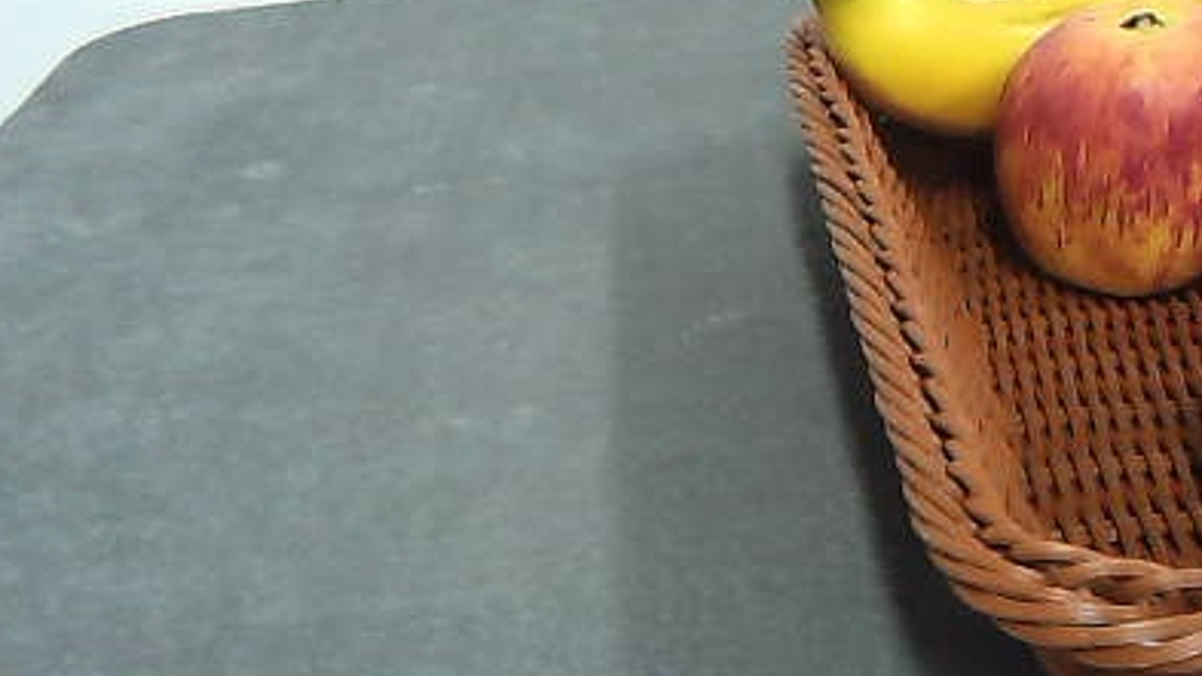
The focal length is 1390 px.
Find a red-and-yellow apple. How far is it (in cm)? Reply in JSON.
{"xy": [1139, 111], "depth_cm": 33.2}
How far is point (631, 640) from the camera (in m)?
0.299
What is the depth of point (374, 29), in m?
0.669
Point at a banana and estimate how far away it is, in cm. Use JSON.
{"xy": [928, 50], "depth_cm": 38.2}
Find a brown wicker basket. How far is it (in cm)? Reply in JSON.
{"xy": [1050, 411], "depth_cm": 33.1}
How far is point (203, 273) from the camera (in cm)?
46.5
